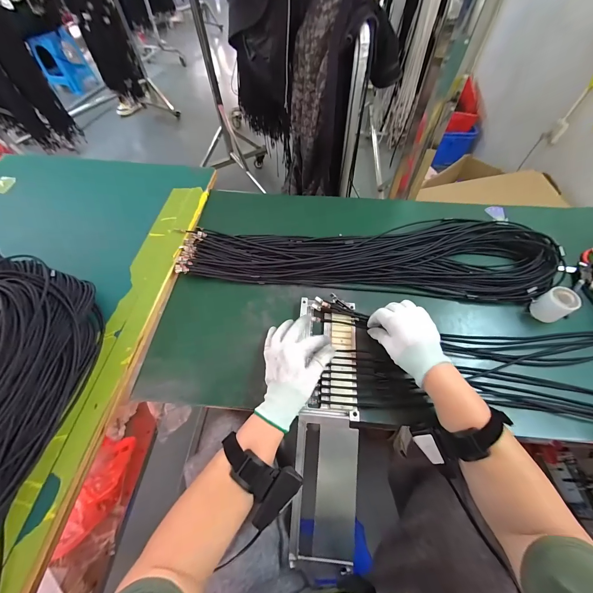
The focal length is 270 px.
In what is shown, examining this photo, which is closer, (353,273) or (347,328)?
(347,328)

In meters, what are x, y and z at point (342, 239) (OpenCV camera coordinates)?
(0.098, -0.121, 0.572)

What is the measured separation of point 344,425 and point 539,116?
1.741m

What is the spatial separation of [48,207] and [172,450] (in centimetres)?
74.6

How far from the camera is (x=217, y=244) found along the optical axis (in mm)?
561

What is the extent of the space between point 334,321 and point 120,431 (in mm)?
631

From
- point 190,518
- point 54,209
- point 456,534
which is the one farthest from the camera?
point 54,209

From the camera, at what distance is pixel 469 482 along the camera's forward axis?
351 millimetres

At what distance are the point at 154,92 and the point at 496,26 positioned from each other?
2287mm

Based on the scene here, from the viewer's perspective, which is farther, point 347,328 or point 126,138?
point 126,138

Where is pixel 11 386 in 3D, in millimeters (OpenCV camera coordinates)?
(-367, 116, 347)

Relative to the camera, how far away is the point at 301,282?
0.533 meters

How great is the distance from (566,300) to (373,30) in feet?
2.331

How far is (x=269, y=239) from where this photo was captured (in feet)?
1.861

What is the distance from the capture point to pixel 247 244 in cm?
56.1

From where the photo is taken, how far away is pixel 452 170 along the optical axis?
144.3 centimetres

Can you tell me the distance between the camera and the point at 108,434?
66.3 centimetres

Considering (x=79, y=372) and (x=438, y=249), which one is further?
(x=438, y=249)

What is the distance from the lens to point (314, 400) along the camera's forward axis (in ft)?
1.368

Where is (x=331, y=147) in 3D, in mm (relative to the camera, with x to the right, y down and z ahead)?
(113, -485, 875)

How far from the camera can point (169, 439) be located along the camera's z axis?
0.775m

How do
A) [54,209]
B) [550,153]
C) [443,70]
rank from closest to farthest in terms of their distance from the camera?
[443,70] → [54,209] → [550,153]

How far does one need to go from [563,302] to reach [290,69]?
91.9cm
